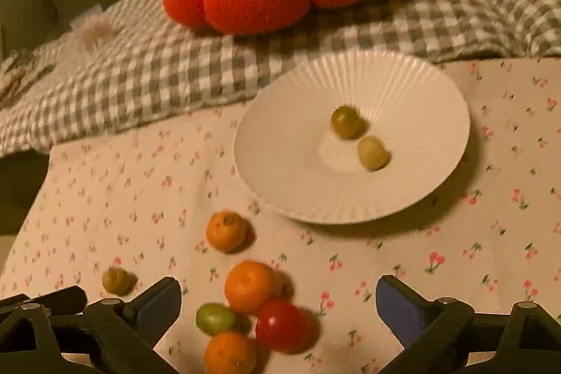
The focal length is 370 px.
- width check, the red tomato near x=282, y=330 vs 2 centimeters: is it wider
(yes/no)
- Yes.
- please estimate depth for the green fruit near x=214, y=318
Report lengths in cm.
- About 25.6 centimeters.
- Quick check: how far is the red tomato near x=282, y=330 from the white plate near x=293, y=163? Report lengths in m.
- Close to 0.155 meters.
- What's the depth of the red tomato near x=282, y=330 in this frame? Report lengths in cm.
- I'd say 23.2 centimeters.
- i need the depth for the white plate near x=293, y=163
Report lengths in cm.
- 33.3 centimeters from the camera.
